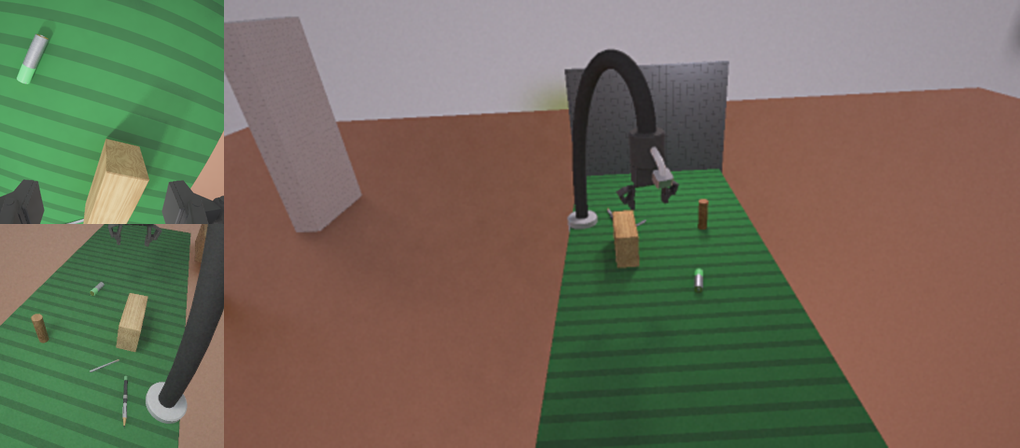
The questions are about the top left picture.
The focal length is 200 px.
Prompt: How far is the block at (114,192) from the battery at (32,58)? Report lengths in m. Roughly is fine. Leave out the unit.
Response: 0.21

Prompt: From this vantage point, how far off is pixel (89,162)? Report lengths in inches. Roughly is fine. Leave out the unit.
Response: 13

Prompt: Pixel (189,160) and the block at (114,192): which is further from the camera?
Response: pixel (189,160)

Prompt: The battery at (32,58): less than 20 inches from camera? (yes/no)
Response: Yes.

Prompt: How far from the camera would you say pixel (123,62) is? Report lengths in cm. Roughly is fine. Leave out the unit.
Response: 28

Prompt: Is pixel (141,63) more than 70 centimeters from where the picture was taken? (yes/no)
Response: No.

